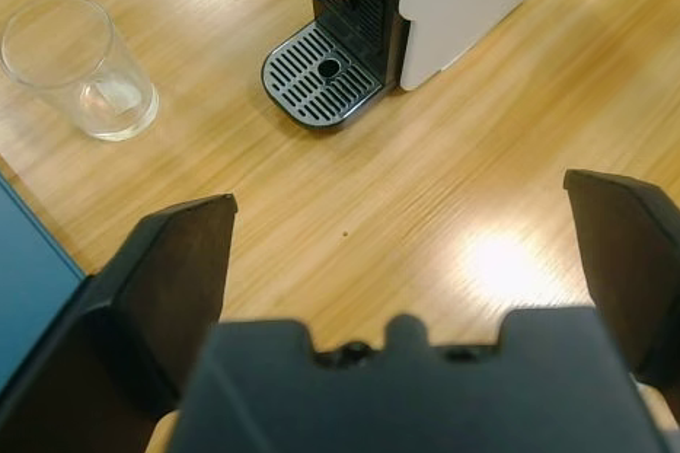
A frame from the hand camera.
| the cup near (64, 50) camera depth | 32 centimetres |
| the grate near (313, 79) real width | 8 centimetres |
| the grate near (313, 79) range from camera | 36 centimetres |
